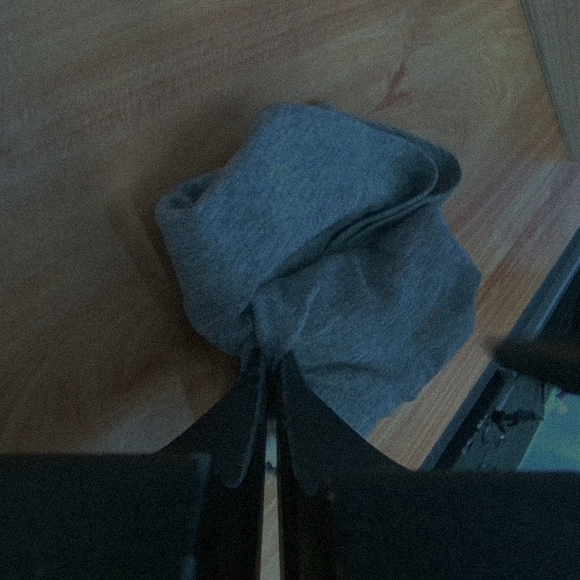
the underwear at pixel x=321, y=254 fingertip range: 1.3 inches
